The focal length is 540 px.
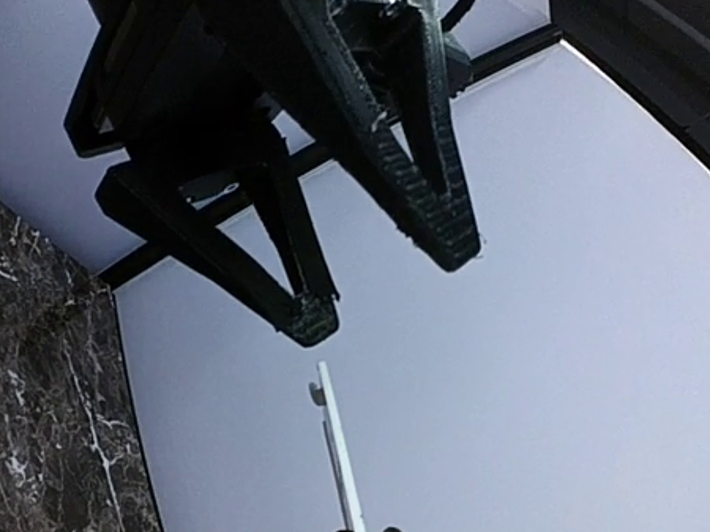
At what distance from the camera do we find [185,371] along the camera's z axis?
791 millimetres

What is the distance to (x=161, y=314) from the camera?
0.862 meters

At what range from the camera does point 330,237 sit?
2.773ft

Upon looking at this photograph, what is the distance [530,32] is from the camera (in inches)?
35.54

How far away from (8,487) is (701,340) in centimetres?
81.5

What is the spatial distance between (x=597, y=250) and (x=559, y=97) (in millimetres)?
308

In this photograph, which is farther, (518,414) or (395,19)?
(518,414)

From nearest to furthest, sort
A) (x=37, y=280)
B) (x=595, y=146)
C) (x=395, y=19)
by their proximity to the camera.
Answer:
1. (x=395, y=19)
2. (x=37, y=280)
3. (x=595, y=146)

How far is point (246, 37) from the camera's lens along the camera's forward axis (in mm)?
97

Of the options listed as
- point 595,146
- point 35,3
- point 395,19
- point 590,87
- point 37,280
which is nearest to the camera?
point 395,19

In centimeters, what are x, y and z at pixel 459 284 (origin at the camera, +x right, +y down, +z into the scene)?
(14.5, 2.6, 73.9)

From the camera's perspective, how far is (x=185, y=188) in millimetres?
154

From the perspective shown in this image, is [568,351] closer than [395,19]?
No

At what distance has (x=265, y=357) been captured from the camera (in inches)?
30.25

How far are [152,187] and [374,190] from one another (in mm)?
70

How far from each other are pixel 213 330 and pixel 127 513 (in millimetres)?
315

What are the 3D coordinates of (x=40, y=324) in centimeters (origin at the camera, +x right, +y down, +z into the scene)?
(-42.0, 7.6, 63.5)

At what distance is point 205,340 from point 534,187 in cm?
55.4

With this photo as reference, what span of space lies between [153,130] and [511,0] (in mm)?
869

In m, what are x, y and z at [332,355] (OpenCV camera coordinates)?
(-0.032, 0.124, 0.742)

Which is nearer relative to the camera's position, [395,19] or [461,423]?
[395,19]

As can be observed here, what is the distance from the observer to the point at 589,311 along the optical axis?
2.166ft

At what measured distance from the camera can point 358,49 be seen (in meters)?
0.131
